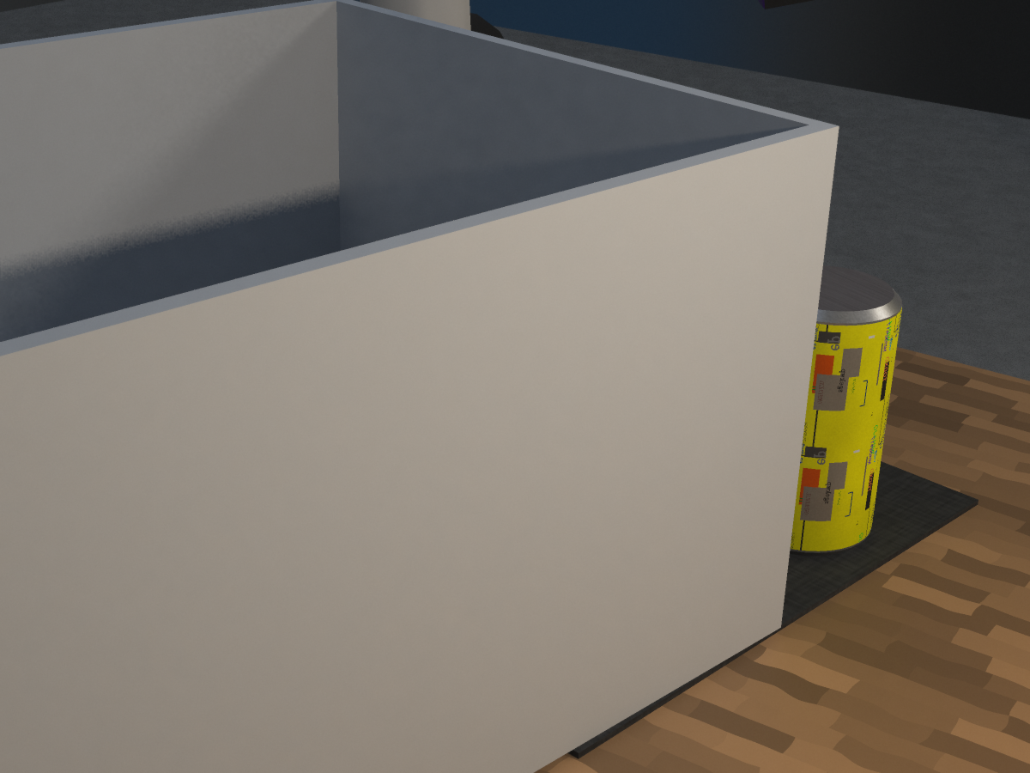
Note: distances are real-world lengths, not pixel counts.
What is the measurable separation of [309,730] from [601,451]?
140 millimetres

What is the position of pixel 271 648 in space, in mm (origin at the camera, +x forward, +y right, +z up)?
(479, -72, -78)

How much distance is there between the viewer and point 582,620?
586 mm

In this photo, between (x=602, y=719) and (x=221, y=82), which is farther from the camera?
(x=221, y=82)

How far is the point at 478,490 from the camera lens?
522 millimetres

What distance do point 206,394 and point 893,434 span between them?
1.736 feet

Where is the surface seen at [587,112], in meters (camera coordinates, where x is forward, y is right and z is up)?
(0.681, 0.031, 0.116)

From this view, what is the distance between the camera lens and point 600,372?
0.547m

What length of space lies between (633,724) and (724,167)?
221 millimetres

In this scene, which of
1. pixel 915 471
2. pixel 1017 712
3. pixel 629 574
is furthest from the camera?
pixel 915 471

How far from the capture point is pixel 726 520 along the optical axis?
2.075 feet

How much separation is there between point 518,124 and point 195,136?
0.510 feet

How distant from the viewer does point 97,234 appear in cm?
73.2

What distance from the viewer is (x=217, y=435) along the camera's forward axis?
0.438 meters

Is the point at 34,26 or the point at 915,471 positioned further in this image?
the point at 34,26

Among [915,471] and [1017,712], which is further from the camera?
[915,471]

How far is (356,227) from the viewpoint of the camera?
821mm

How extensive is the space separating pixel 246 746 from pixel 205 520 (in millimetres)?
82

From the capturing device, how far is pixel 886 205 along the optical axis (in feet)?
13.676

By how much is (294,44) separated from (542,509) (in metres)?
0.327

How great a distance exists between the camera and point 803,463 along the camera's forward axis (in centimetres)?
72.3

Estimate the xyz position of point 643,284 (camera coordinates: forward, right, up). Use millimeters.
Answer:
(548, 44, 35)

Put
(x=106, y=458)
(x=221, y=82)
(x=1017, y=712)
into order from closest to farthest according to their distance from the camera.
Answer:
(x=106, y=458)
(x=1017, y=712)
(x=221, y=82)
